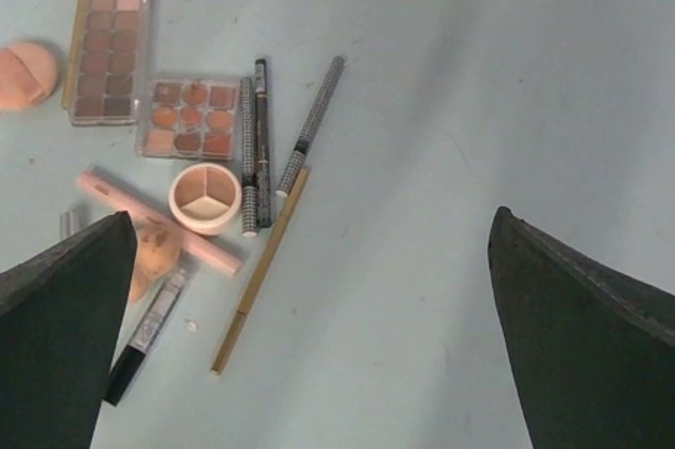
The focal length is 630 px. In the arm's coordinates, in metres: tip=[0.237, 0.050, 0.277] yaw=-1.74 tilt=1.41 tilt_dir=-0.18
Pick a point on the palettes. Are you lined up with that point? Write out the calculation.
Palettes: at (110, 53)
Spot straight below the gripper: (278, 404)
Offset right in the image ≈ -0.138 m
Offset up in the image ≈ 0.257 m
Image right, in the arm's axes = (cos(yaw), sin(yaw)) = (cos(-1.74), sin(-1.74)) = (-0.168, -0.986)
Image up, in the arm's axes = (-sin(yaw), cos(yaw)) = (0.986, -0.168)
Move = offset right × image right + offset up × image up = -0.138 × (-0.168, -0.986) + 0.257 × (0.986, -0.168) = (0.277, 0.093) m
Goal = tip + move = (0.237, 0.050) + (0.277, 0.093) = (0.514, 0.143) m
Distance to move = √(0.277² + 0.093²) = 0.292 m
Lined up (within 0.02 m)? 0.292 ≥ 0.02, so no
